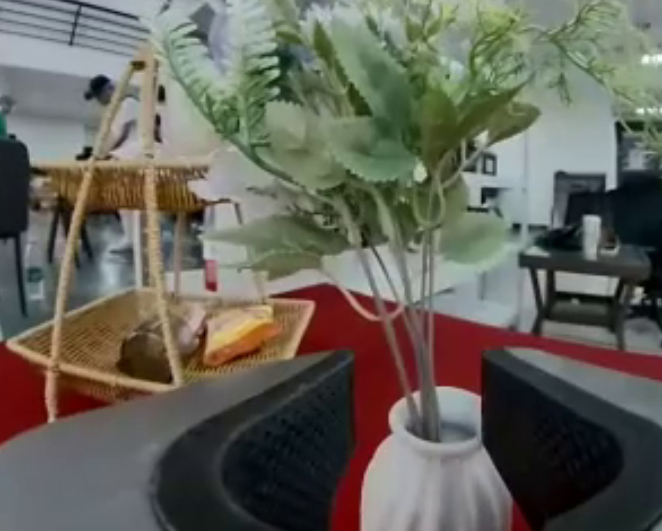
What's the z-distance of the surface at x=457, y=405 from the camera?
12.3 cm.
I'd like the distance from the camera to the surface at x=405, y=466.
11.0 cm.
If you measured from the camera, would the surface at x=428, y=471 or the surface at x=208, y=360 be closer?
The surface at x=428, y=471.
